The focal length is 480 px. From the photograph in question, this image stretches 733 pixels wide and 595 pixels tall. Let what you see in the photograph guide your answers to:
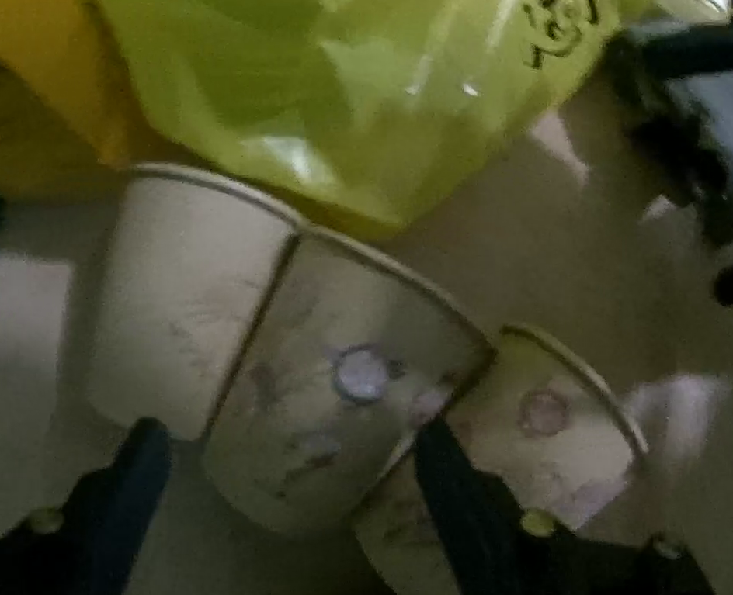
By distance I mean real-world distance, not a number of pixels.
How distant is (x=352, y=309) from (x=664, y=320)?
163 millimetres

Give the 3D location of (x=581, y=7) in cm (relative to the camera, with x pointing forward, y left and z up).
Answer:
(17.8, -10.7, 13.6)

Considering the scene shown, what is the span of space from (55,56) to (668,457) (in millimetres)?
288

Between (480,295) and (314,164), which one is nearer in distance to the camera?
(314,164)

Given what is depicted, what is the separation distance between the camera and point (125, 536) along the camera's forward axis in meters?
0.07

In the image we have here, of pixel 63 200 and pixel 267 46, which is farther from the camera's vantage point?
pixel 63 200

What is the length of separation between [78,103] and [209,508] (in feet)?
0.54

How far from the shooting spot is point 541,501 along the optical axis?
4.65 inches

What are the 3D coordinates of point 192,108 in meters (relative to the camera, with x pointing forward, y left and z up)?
(0.120, 0.047, 0.054)

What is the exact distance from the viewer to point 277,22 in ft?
0.32

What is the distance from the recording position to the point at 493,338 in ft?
0.46

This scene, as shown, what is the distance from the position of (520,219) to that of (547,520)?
0.15m

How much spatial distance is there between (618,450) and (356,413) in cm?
7.7

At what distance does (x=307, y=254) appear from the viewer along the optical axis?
139mm

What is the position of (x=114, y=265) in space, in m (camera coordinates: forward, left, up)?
(0.136, 0.080, 0.011)

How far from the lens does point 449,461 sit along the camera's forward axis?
9.8 cm

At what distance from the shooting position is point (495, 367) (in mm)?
138

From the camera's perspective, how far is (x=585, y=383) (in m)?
0.12

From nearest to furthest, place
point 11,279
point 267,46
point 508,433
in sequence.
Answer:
1. point 267,46
2. point 508,433
3. point 11,279

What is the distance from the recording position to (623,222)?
0.21 metres

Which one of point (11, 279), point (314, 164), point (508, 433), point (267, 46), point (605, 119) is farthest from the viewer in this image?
point (605, 119)

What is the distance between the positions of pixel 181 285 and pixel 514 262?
0.14 m

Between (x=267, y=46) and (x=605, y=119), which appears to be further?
(x=605, y=119)
